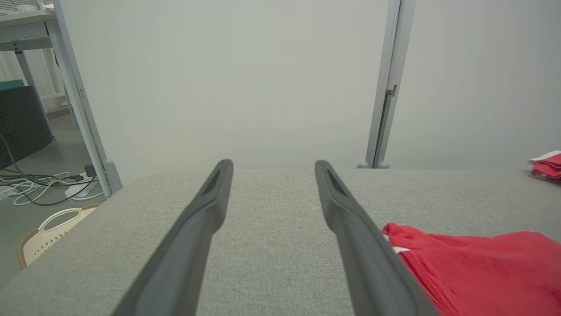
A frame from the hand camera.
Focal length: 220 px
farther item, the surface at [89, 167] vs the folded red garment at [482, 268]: the surface at [89, 167]
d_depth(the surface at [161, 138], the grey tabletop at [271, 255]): 54.4cm
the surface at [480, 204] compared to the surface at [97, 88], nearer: the surface at [480, 204]
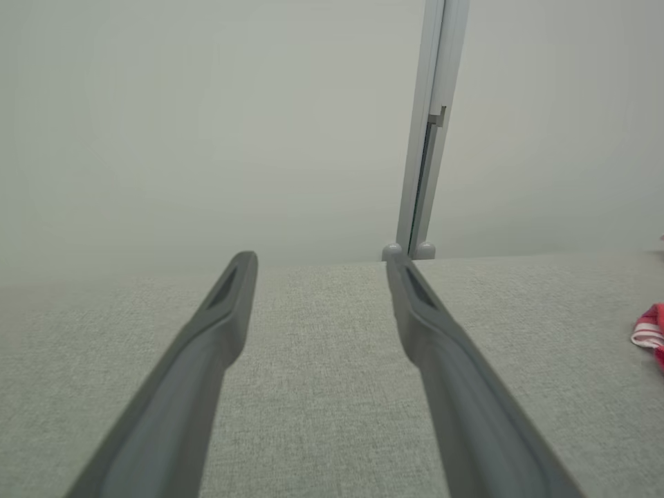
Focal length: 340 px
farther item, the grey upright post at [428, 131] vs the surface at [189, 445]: the grey upright post at [428, 131]
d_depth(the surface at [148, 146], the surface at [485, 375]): 49.6cm
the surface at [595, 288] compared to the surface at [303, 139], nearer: the surface at [595, 288]
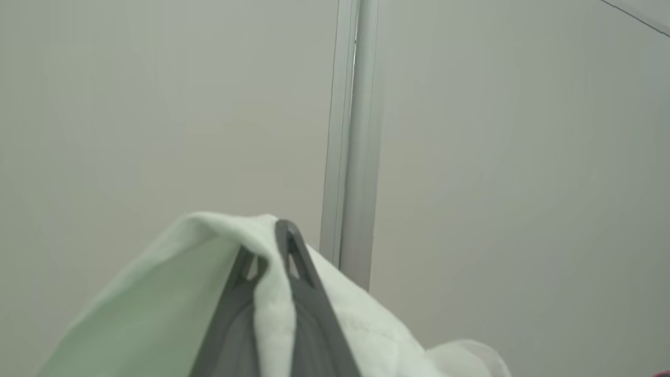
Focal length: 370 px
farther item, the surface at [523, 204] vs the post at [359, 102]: the surface at [523, 204]
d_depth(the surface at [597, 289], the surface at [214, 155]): 25.8cm
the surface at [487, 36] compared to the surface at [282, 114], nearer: the surface at [282, 114]
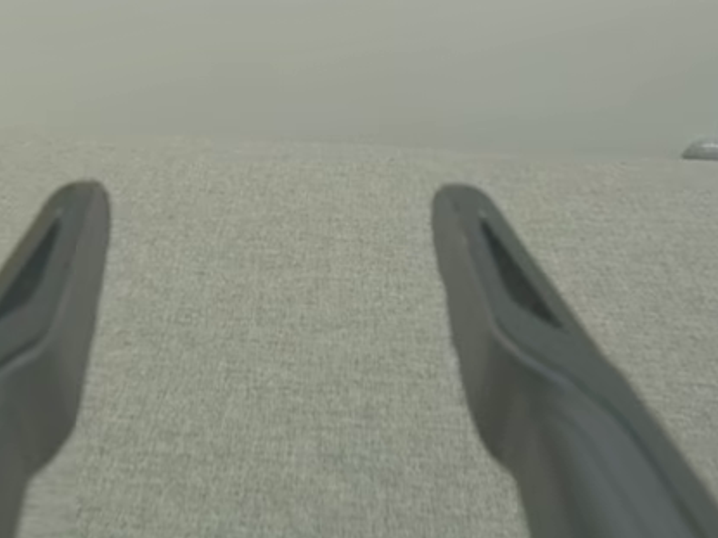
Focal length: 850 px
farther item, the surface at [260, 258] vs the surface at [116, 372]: the surface at [260, 258]
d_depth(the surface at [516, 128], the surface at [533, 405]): 67.2cm
